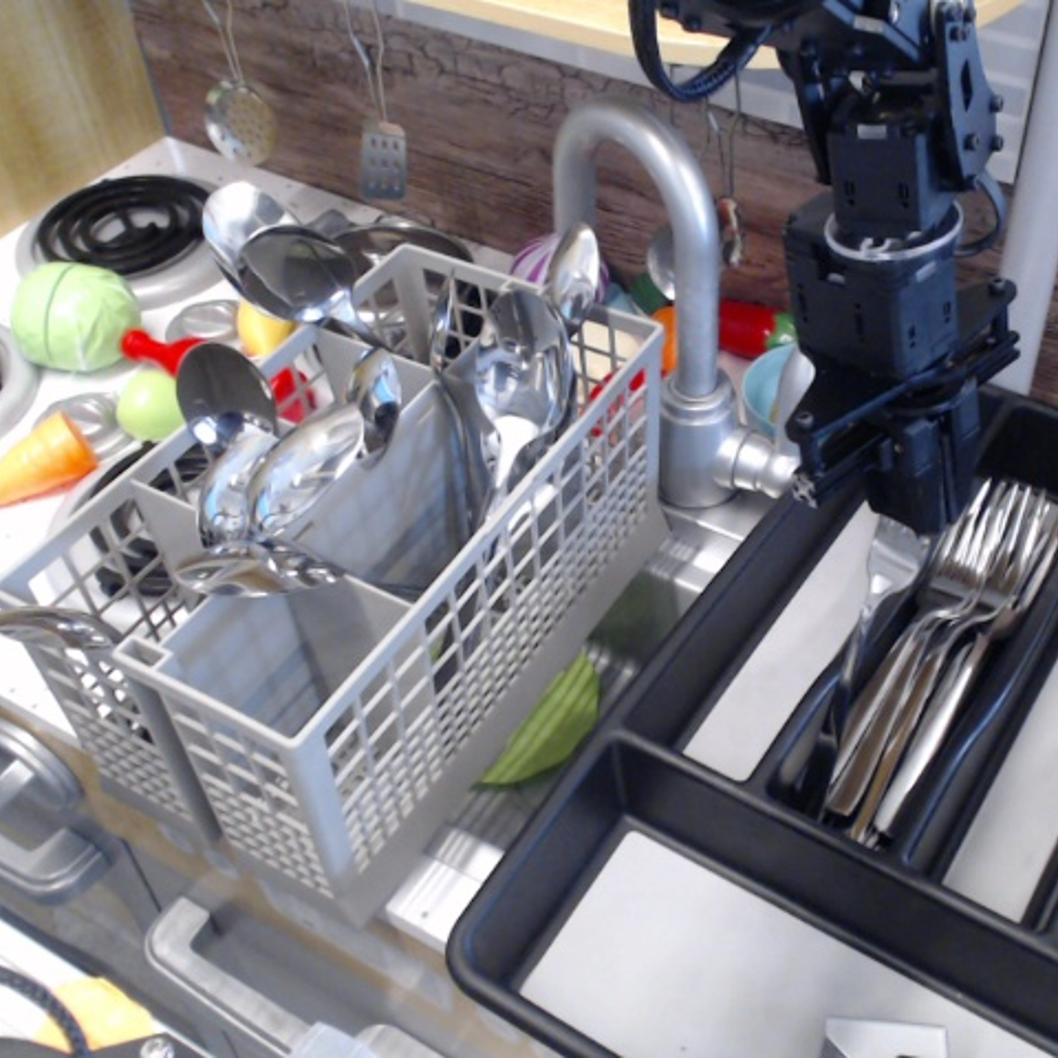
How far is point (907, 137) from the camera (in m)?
0.36
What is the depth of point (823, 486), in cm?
41.3
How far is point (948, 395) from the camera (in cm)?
43.2
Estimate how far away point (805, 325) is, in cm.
43.1
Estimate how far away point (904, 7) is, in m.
0.33
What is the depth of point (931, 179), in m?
0.37
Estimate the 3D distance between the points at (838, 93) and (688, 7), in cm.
8.5
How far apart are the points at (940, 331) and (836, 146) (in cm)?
6.9
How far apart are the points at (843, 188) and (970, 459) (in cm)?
11.0
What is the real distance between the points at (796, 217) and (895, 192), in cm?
4.5
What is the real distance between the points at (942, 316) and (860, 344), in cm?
2.6
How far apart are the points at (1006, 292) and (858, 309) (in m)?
0.06
